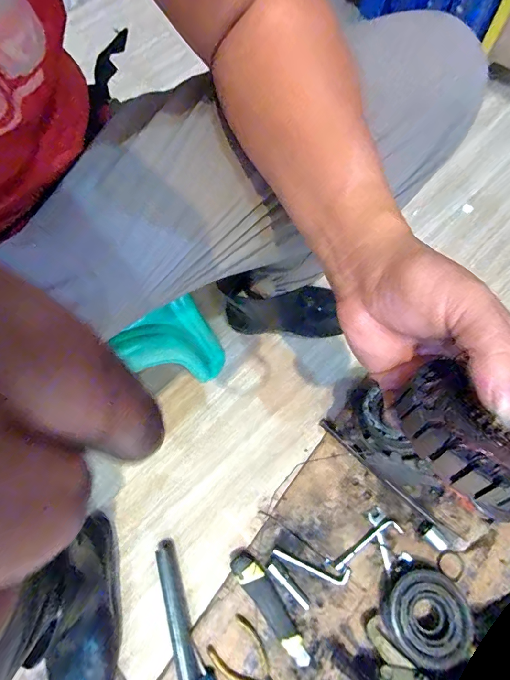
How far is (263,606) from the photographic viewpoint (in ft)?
1.765

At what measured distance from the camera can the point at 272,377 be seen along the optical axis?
2.258 ft

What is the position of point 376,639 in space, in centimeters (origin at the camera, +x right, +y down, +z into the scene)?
(16.9, 41.7, 51.7)

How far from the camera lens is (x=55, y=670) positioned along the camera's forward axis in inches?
19.49

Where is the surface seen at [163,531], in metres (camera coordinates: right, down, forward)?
(-0.146, 0.304, 0.584)

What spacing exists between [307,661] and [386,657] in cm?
10.8

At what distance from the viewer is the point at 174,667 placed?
0.521 metres

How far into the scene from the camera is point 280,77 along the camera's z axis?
0.850 ft

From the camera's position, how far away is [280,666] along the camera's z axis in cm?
51.6

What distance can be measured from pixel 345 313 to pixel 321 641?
1.743 ft

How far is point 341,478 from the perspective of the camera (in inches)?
24.21

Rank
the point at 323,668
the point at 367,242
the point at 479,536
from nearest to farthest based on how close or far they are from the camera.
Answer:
the point at 367,242 < the point at 323,668 < the point at 479,536

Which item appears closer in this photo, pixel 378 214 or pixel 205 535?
pixel 378 214

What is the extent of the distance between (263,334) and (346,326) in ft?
1.528

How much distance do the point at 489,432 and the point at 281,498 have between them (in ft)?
1.579

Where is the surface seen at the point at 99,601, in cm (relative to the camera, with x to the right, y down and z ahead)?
(-21.6, 36.4, 50.6)

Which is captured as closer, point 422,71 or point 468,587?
point 422,71

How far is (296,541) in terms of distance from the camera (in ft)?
1.891

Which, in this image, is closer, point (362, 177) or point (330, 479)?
point (362, 177)

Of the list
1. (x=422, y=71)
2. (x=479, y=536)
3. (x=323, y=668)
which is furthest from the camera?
(x=479, y=536)

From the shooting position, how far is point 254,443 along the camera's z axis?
0.648 metres

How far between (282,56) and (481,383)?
0.241m
